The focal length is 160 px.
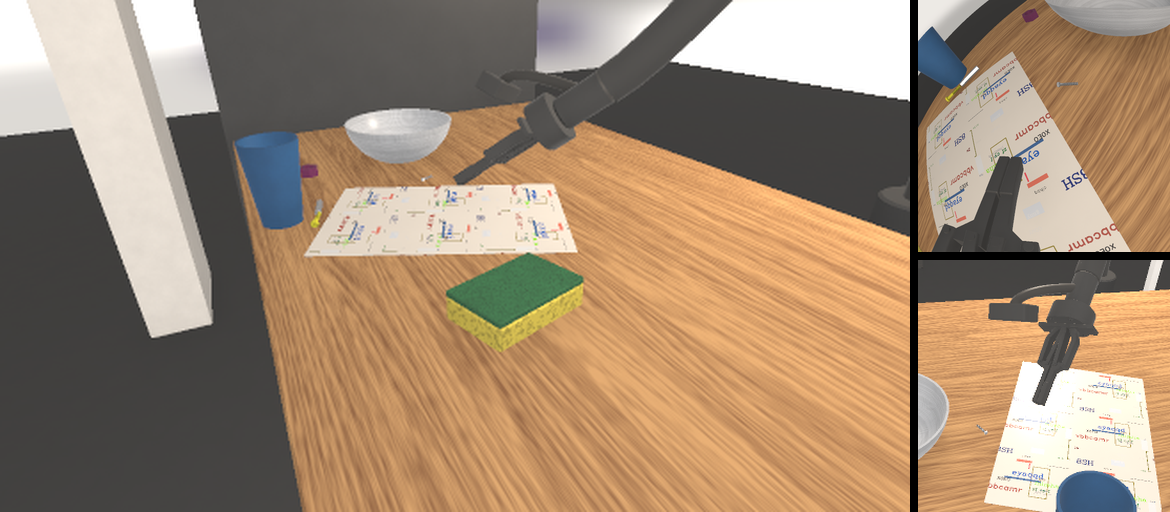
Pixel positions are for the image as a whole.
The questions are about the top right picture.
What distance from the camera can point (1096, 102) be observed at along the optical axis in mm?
130

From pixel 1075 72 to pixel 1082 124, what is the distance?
0.193 feet

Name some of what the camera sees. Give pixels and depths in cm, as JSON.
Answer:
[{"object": "bowl", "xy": [1119, 16], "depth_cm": 9.1}, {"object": "cup", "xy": [936, 60], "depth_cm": 18.8}, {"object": "bolt", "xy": [1066, 84], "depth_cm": 14.6}, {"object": "nut", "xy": [1030, 16], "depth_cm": 22.5}]

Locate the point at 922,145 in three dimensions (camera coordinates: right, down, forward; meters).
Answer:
(-0.222, 0.035, 0.228)

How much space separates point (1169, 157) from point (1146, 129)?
0.093 ft

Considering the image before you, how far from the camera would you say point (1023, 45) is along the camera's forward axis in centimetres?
20.8

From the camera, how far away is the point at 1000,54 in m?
0.224

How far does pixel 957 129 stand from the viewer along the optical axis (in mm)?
195

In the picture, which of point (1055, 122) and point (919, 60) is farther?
point (919, 60)

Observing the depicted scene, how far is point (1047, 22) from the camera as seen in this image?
0.213 meters

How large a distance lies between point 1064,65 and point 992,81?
3.94 inches

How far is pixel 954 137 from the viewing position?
19.1 cm

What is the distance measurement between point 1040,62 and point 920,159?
25.9 cm

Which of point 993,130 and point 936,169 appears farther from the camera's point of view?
point 936,169

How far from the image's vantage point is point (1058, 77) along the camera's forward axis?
6.20 inches

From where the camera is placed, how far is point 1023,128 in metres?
0.150

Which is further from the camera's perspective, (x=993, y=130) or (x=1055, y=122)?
(x=993, y=130)

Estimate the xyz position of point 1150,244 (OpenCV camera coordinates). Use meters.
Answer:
(0.073, 0.084, 0.070)
